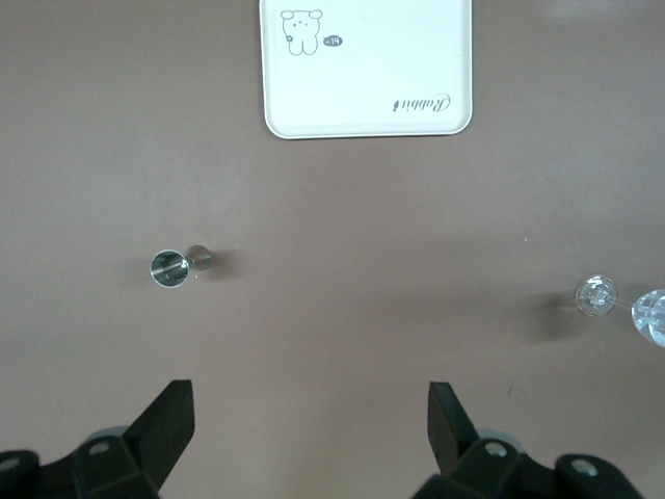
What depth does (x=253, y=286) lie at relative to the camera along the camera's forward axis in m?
0.621

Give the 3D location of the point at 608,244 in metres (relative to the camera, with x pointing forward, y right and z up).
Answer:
(0.641, 0.438, 0.015)

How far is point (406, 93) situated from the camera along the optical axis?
598mm

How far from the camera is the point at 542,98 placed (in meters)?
0.611

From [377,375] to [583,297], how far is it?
1.168 ft

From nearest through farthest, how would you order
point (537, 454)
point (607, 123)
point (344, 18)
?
point (344, 18), point (607, 123), point (537, 454)

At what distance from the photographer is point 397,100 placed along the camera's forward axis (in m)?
0.599

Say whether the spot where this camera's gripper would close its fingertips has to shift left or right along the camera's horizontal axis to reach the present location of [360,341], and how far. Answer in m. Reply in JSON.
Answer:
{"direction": "right", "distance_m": 0.049}

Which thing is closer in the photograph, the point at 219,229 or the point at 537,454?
the point at 219,229

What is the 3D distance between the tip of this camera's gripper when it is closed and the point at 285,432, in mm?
540

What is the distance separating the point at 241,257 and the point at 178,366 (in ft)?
0.659

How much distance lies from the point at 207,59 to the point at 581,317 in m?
0.707

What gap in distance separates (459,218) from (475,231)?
32mm

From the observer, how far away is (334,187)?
24.04 inches

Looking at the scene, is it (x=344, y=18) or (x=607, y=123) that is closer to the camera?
(x=344, y=18)

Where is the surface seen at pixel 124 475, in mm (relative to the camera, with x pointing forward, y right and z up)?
(90, -48, -50)

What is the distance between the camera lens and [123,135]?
23.17 inches

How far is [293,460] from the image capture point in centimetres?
65.4

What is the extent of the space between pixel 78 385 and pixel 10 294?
17.1cm

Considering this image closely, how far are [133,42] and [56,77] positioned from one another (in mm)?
122

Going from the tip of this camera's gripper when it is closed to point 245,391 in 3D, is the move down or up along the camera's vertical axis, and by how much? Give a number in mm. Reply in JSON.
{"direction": "down", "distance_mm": 156}

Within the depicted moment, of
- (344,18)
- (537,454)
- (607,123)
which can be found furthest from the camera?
(537,454)

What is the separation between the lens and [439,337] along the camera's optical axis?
2.111ft

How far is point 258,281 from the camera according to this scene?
621 millimetres

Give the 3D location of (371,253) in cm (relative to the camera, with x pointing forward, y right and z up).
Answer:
(62.4, 5.5, 0.1)

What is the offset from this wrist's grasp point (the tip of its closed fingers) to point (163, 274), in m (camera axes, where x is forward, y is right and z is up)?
(0.346, -0.208, 0.036)
